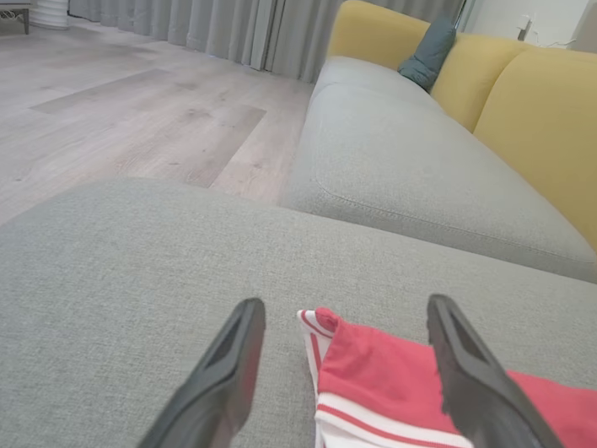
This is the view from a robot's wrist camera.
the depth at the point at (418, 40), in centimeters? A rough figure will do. 261
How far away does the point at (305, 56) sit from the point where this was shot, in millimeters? 3665
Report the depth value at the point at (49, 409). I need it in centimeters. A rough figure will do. 20
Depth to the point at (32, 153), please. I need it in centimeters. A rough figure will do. 129
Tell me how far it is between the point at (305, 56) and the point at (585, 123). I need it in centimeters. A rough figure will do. 305
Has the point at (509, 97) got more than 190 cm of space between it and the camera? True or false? False
